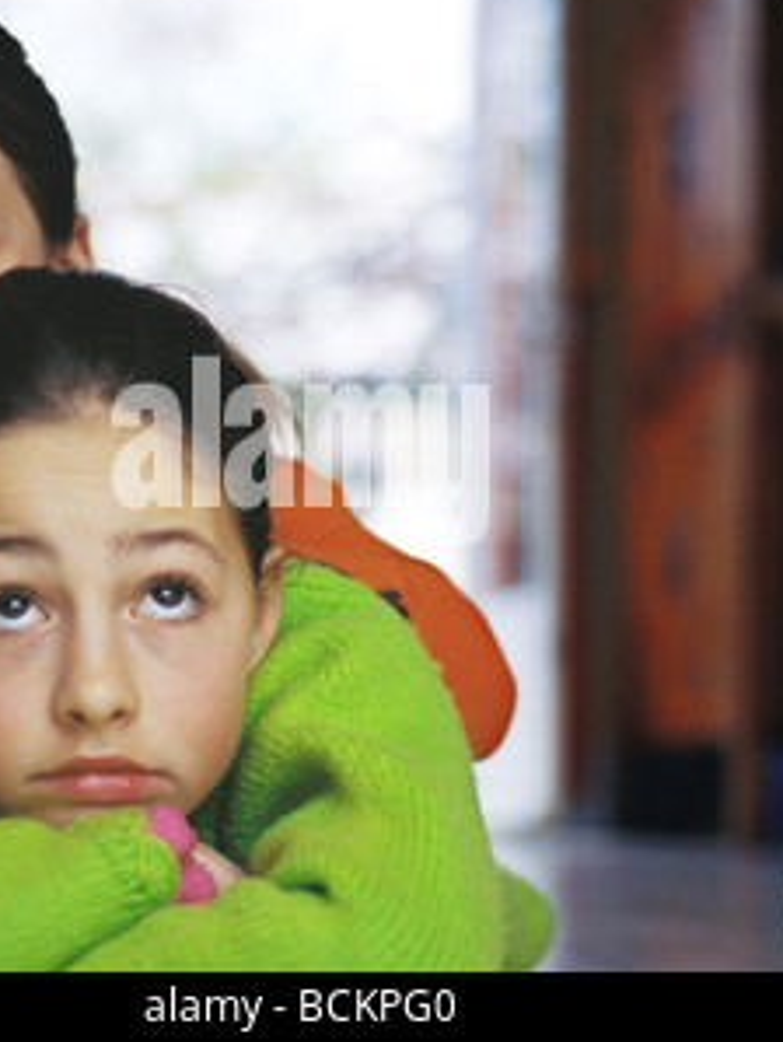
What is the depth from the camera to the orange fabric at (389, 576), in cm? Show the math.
Edges: (291, 467), (514, 715)
Real size across the line of sight ~ 12.7 cm
Apparent size = sqrt((514 - 291)**2 + (715 - 467)**2) = 334 px
Focal length ~ 6200 px
Depth = focal length * real size / apparent size = 6200 * 12.7 / 334 = 235.7 cm
